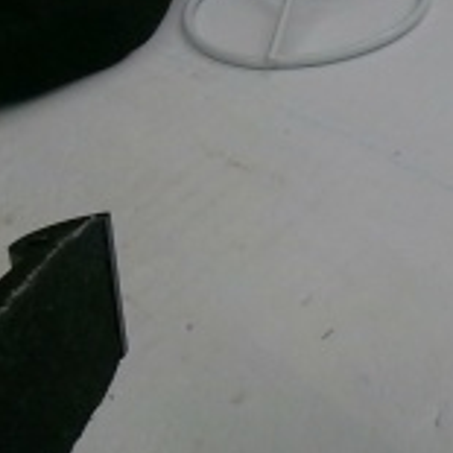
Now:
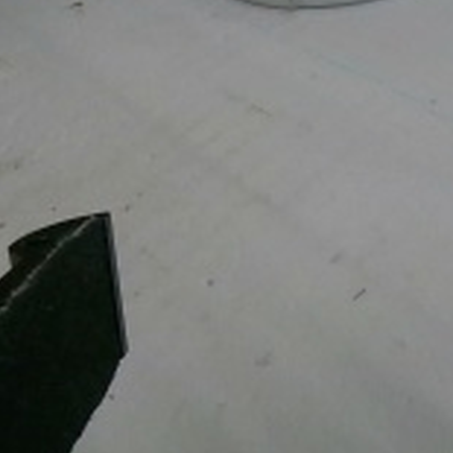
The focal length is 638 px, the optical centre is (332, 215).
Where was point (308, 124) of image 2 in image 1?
[281, 176]
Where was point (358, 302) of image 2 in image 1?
[326, 341]
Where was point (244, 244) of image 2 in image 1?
[221, 289]
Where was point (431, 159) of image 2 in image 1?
[394, 207]
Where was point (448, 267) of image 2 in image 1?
[409, 307]
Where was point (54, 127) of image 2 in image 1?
[43, 183]
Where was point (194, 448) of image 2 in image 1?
out of view
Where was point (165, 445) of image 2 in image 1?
out of view
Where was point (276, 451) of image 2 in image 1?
out of view
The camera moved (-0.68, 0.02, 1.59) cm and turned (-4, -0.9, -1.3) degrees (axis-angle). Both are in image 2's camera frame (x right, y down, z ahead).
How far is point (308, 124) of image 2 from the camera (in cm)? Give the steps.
In image 1: (281, 176)
Lens distortion: small
Without the rotation = (281, 176) rotated by (4, 0.9, 1.3) degrees = (292, 130)
Disparity in x = 292 - 308 = -16 px
Pixels from centre = 292 - 332 = -40 px
Depth = (focal length · move right - pixels from centre · move ahead) / disparity = (638 · (-0.68) - (-40) · 1.59) / (-16) = (-433.84 - (-63.6)) / (-16) = -370.24 / (-16) = 23.1 cm
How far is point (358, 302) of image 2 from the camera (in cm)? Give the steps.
In image 1: (326, 341)
Lens distortion: small
Without the rotation = (326, 341) rotated by (4, 0.9, 1.3) degrees = (334, 295)
Disparity in x = 334 - 358 = -24 px
Pixels from centre = 334 - 332 = 2 px
Depth = (focal length · move right - pixels from centre · move ahead) / disparity = (638 · (-0.68) - 2 · 1.59) / (-24) = (-433.84 - 3.18) / (-24) = -437.02 / (-24) = 18.2 cm
